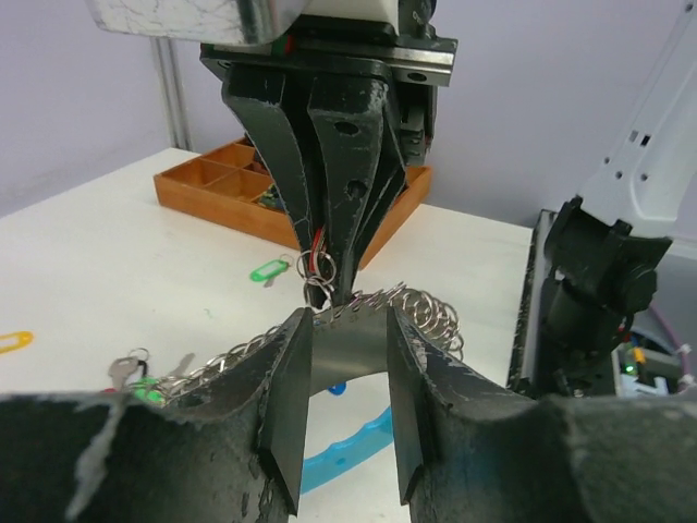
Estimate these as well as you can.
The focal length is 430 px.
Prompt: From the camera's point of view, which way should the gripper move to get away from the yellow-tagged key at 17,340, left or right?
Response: Right

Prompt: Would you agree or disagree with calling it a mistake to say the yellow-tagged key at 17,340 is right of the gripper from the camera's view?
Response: Agree

